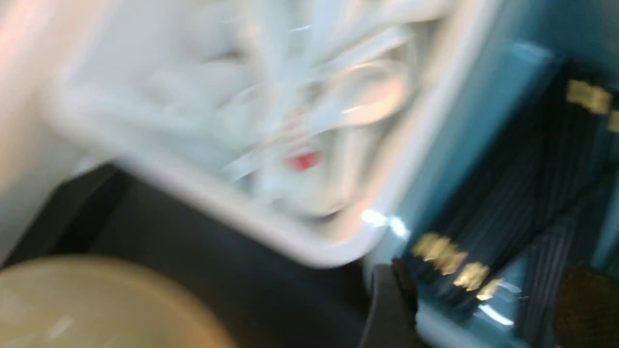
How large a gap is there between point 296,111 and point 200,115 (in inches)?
2.97

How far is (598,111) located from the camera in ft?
1.203

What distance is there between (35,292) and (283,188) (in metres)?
0.185

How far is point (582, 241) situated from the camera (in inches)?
13.88

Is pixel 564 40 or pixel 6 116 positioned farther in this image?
pixel 564 40

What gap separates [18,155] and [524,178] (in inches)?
15.07

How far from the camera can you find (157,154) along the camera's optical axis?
301 mm

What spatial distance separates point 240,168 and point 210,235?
64mm

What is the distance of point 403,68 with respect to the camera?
12.35 inches

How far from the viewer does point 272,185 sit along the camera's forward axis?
13.53 inches

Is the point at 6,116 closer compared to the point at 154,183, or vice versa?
the point at 6,116

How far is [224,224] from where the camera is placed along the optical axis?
36.5 centimetres

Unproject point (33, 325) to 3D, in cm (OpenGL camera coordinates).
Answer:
(-20.3, -10.2, -31.2)

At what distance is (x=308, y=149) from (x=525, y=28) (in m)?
0.210

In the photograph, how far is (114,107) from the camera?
1.016 feet

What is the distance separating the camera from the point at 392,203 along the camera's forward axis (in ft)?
0.925

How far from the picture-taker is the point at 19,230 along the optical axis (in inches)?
13.72

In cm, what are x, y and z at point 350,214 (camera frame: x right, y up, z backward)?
(2.1, -2.2, -29.2)

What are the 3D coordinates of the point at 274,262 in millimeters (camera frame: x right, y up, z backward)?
(-36, -66, -361)

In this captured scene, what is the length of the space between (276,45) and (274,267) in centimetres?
17.6
